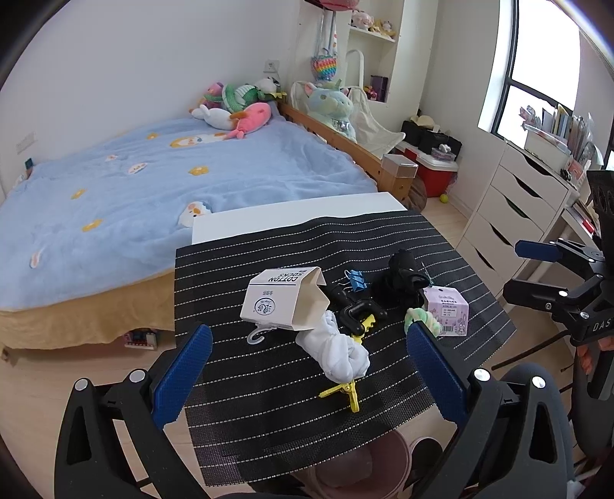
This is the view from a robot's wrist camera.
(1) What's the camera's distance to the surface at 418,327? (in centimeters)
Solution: 10
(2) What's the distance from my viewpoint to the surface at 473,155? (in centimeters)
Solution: 123
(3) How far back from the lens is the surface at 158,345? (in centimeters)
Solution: 64
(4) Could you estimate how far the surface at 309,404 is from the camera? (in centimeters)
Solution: 18
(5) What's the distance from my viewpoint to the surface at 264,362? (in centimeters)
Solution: 21
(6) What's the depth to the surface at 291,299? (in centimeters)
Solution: 19
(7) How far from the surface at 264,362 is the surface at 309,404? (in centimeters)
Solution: 6
